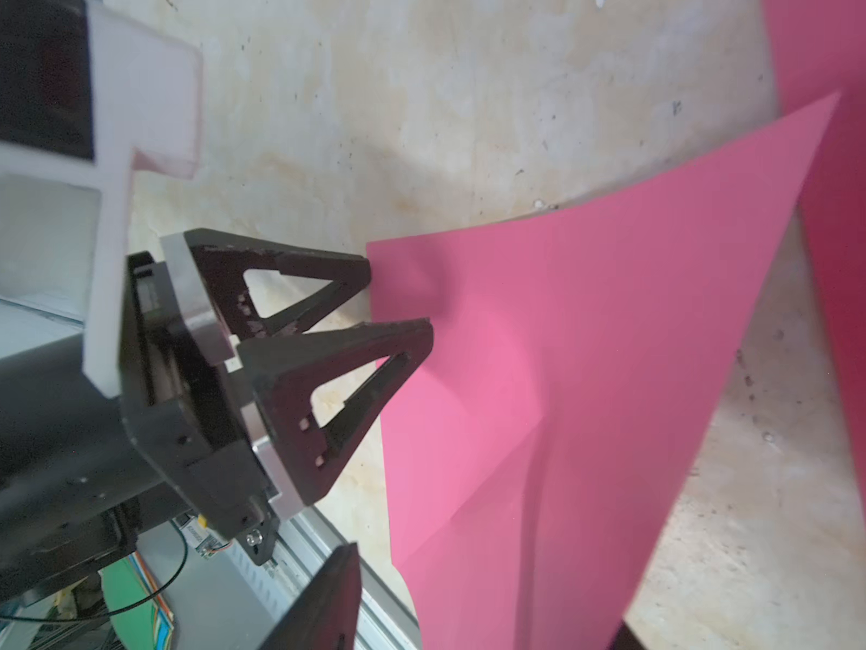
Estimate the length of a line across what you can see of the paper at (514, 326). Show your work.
Actual size ≈ 16.7 cm
Edges: (373, 271), (714, 406)
Size in the image = sqrt((714 - 373)^2 + (406 - 271)^2) = 367 px
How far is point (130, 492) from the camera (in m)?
0.13
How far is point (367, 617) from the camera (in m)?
0.26
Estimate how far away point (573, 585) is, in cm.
15.8
